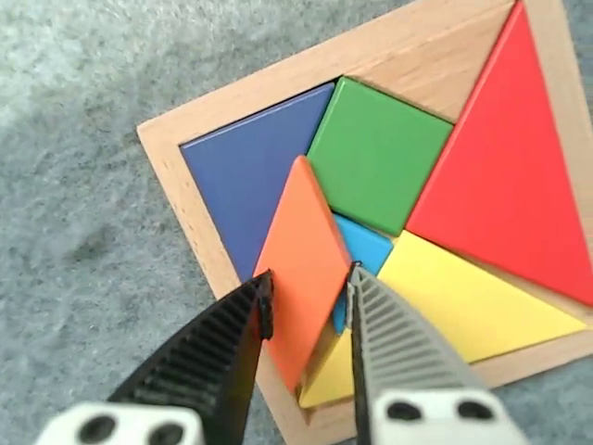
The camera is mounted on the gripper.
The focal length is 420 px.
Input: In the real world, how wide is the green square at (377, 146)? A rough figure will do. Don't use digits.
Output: three centimetres
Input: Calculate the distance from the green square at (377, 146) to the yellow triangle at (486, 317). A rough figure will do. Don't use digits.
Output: six centimetres
